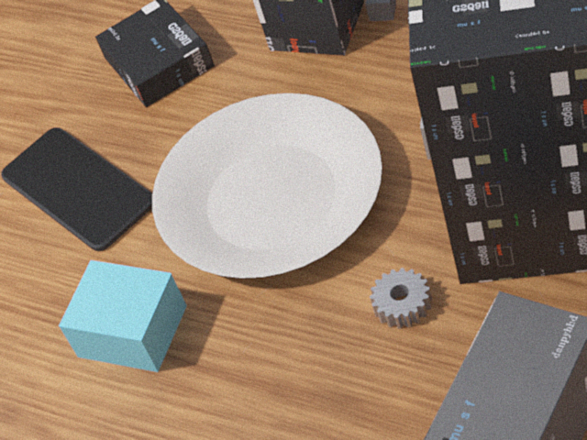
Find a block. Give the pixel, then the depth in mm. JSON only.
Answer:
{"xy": [381, 9], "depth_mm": 1337}

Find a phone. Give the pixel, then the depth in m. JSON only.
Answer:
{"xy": [78, 189], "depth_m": 1.292}

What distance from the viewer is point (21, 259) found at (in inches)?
49.95

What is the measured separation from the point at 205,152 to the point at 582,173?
1.172 ft

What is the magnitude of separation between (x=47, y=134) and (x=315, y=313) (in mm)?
325

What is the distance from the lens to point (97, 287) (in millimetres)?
1175

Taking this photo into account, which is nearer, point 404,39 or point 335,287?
point 335,287

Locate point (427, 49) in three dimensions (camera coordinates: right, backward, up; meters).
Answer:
(0.086, -0.976, 0.109)

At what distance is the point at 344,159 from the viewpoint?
4.088ft

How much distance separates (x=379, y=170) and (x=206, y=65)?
8.80 inches

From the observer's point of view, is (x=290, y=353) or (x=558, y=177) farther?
(x=290, y=353)

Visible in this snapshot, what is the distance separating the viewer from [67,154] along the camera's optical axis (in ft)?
4.332

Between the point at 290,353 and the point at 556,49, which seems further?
the point at 290,353

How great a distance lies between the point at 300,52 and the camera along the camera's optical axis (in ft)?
4.412

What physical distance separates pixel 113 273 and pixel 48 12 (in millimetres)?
375

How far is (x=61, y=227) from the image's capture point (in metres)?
1.281

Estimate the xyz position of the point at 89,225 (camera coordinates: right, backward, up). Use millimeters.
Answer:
(-169, -1265, -4)

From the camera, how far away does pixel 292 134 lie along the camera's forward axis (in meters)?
1.278

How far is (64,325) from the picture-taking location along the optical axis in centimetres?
115.9
